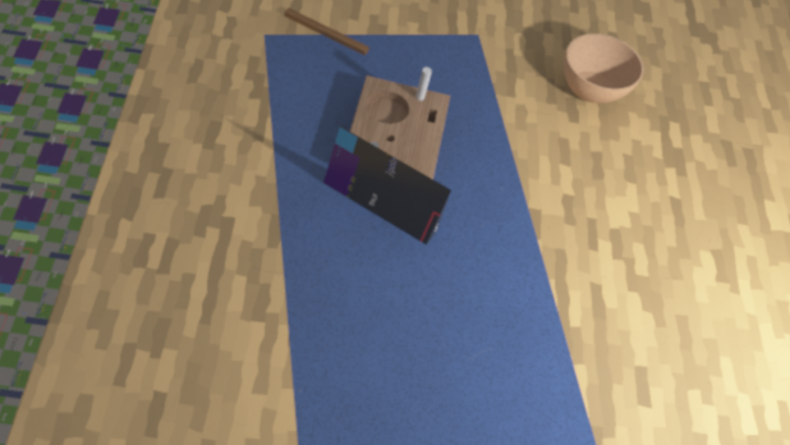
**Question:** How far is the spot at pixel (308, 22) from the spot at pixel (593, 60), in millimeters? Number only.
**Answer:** 348

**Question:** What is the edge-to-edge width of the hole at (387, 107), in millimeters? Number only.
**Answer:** 49

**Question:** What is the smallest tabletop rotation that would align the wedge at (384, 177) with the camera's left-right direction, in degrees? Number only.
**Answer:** 31

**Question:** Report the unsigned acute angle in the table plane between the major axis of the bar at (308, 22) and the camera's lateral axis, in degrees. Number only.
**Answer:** 28

